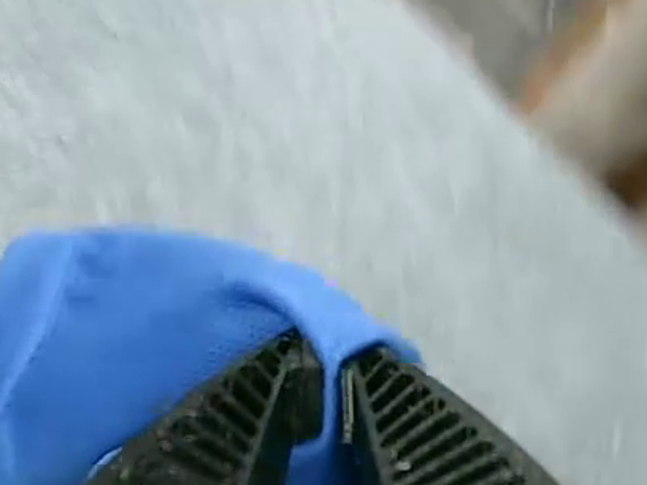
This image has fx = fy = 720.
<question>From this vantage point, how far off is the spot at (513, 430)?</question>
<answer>Depth: 32.6 cm.</answer>
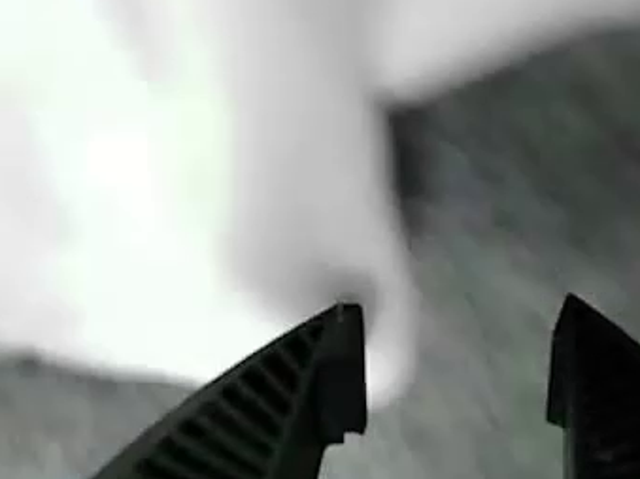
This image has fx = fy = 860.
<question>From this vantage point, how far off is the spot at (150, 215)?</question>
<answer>Depth: 14.9 cm.</answer>
